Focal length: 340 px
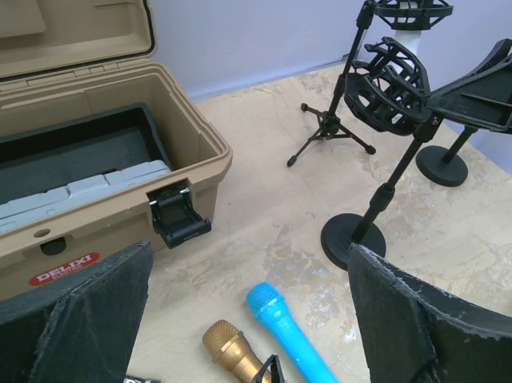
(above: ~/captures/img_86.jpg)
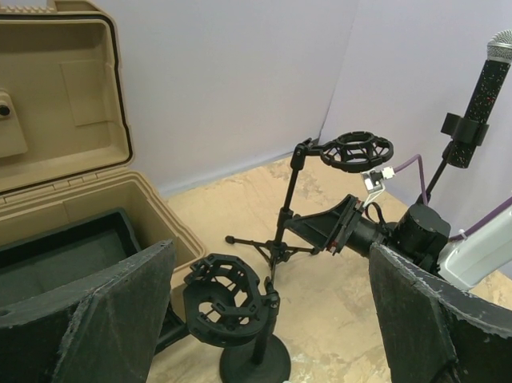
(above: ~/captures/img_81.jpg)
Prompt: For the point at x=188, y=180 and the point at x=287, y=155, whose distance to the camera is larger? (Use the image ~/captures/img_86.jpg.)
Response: point at x=287, y=155

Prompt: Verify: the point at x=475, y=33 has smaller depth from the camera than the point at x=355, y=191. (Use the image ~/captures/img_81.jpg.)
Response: yes

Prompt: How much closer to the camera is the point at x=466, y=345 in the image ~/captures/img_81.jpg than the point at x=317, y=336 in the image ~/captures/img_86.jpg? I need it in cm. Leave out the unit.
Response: 40.5

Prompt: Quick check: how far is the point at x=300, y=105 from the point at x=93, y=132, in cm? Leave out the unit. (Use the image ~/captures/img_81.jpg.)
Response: 57.1

